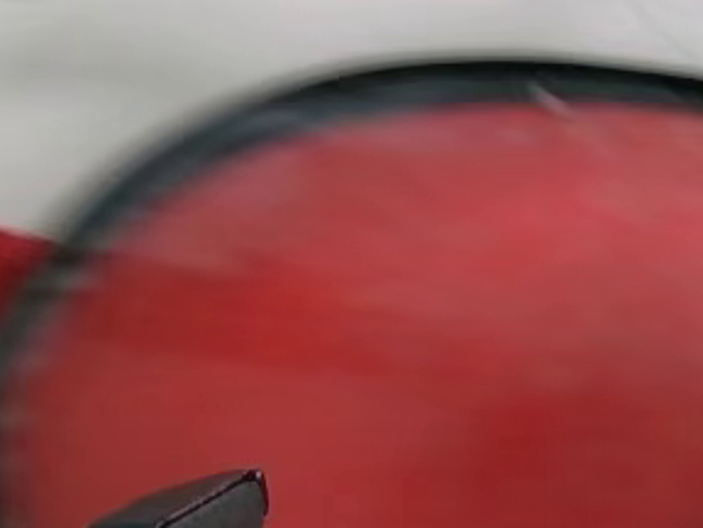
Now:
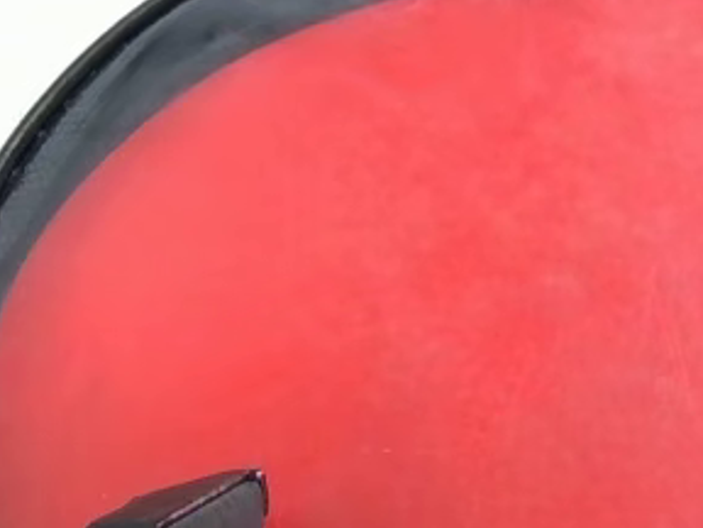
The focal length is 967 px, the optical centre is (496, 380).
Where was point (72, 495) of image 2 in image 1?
out of view
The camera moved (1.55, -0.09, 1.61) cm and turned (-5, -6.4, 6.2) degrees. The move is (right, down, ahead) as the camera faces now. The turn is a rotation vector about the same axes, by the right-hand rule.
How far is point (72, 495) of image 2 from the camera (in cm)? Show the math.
Match in image 1: out of view, so can't triangulate
Estimated depth ~ 11.2 cm
